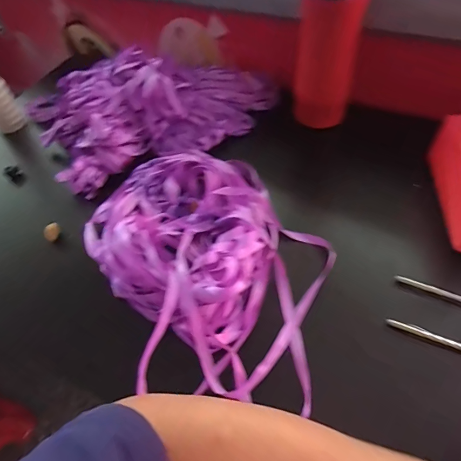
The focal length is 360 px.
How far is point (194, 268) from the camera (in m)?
0.356
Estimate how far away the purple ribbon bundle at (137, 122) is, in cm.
53.7
